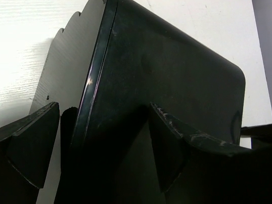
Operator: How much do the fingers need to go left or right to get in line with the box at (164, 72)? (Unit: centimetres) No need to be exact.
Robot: Right: 5 cm.
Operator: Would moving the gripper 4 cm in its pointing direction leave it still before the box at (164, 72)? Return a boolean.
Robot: False
